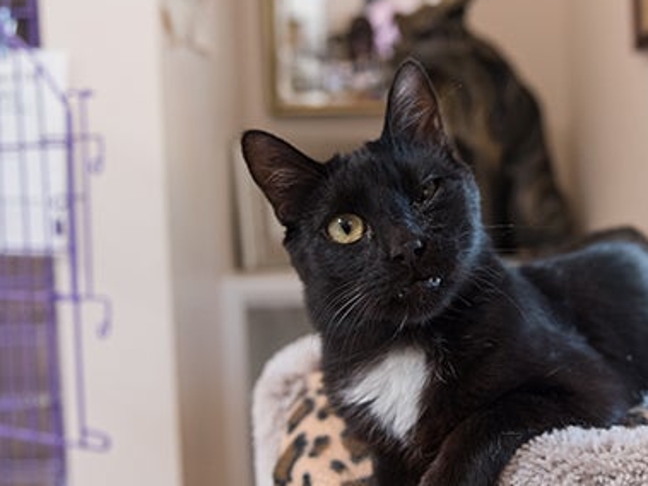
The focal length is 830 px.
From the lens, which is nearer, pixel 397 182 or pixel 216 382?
pixel 397 182

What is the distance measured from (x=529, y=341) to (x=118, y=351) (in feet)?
2.66

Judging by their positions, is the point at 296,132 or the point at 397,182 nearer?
the point at 397,182

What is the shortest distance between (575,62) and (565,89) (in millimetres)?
102

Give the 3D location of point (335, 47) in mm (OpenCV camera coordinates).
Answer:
(31, -475, 2015)

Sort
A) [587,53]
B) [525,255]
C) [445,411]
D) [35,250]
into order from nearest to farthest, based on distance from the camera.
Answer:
[445,411] → [35,250] → [525,255] → [587,53]

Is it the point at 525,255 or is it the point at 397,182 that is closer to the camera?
the point at 397,182

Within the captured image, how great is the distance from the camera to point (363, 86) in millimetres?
2005

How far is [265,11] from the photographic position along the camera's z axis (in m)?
2.02

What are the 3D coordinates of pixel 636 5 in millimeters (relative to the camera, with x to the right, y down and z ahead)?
(563, -428, 1436)

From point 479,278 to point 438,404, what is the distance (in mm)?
114

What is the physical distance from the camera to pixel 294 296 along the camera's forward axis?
168 cm

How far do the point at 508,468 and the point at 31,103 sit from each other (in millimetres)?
960

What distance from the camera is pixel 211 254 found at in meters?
1.65

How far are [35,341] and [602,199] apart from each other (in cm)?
132

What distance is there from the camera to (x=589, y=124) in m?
1.83

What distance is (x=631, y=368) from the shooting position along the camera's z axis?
802 millimetres

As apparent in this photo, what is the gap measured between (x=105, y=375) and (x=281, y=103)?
0.93m

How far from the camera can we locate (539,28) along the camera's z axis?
203 cm

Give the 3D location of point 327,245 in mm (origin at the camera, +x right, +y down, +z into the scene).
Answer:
(4, 2, 702)

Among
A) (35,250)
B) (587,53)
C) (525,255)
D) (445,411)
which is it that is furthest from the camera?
(587,53)

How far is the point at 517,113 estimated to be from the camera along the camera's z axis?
63.0 inches

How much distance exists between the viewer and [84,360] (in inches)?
52.4
